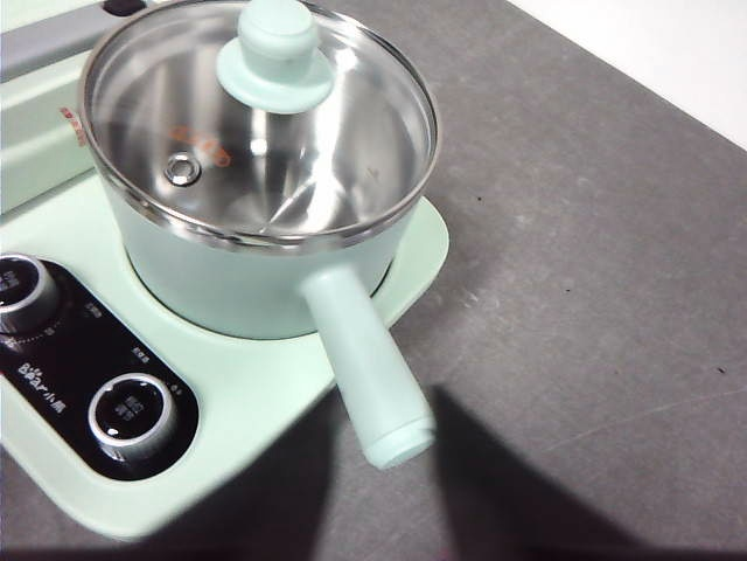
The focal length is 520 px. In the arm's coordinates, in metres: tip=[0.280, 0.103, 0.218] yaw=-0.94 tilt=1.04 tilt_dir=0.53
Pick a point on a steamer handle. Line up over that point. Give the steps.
Steamer handle: at (365, 372)
Where the gripper would land: below the image
Error right in the image ≈ 0.006 m
Error up in the image ≈ 0.047 m
Image right, in the arm's axes = (cos(yaw), sin(yaw)) = (cos(-0.94), sin(-0.94)) = (0.590, -0.808)
Image up, in the arm's axes = (-sin(yaw), cos(yaw)) = (0.808, 0.590)
Move = error right · image right + error up · image up = 0.006 · (0.590, -0.808) + 0.047 · (0.808, 0.590) = (0.042, 0.023) m
New position = tip + move = (0.280, 0.103) + (0.042, 0.023) = (0.322, 0.126) m
Distance to move = √(0.042² + 0.023²) = 0.048 m
Lined up to begin with (within 0.02 m)? 0.048 ≥ 0.02, so no
